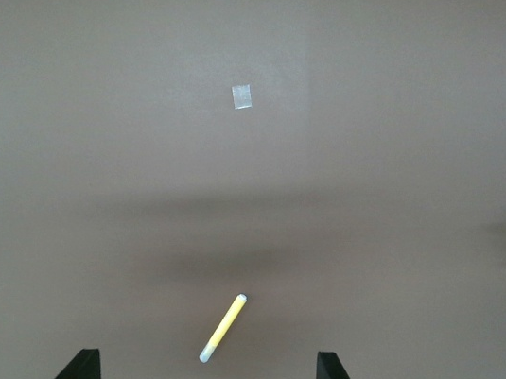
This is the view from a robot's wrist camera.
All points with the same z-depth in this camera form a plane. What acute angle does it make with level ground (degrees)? Roughly 10°.
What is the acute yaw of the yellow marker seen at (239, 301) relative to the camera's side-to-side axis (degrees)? Roughly 59°.
